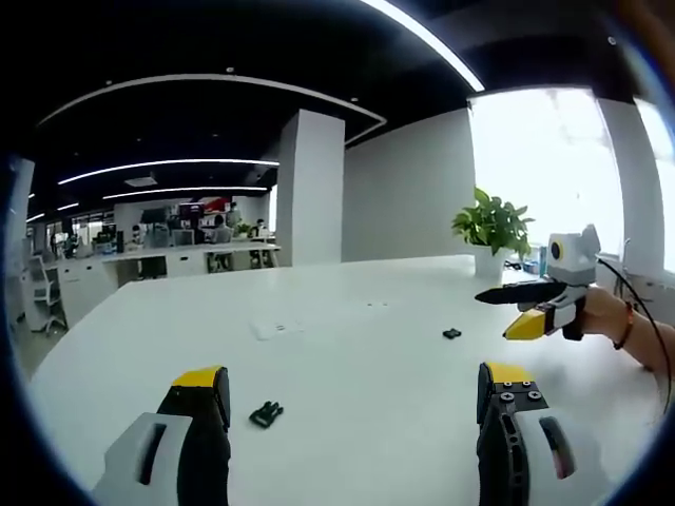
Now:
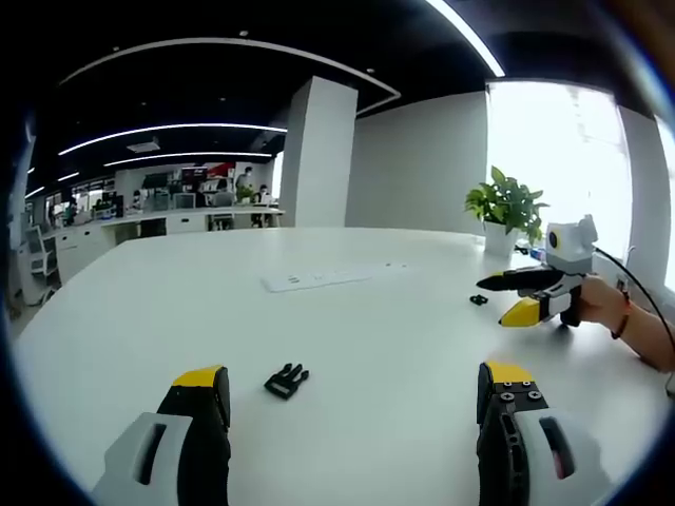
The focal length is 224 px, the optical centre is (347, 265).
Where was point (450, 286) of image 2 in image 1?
[428, 320]
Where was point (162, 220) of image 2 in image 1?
[162, 258]
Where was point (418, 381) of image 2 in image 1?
[374, 415]
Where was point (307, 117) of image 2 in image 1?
[297, 151]
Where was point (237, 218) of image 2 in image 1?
[236, 255]
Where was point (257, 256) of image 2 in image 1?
[250, 302]
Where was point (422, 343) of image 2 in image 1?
[386, 381]
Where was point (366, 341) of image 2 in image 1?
[335, 381]
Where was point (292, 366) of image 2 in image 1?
[271, 403]
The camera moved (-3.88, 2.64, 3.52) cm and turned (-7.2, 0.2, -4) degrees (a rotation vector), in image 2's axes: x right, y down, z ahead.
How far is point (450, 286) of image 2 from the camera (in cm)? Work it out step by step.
In image 1: (428, 320)
Lens distortion: too large to triangulate
Depth by eye ≈ 36.6 cm
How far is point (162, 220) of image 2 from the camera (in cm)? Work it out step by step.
In image 1: (162, 258)
Lens distortion: too large to triangulate
Depth by eye ≈ 154.1 cm
